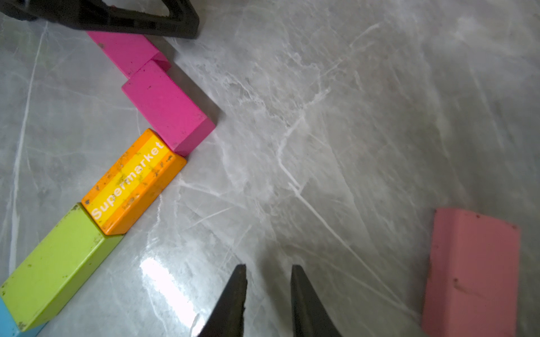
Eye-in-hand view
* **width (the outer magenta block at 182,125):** 2.8 cm
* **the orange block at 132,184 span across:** 3.0 cm
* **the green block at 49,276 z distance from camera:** 10.6 cm
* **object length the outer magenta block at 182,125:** 6.3 cm
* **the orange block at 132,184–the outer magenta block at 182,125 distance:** 4.4 cm
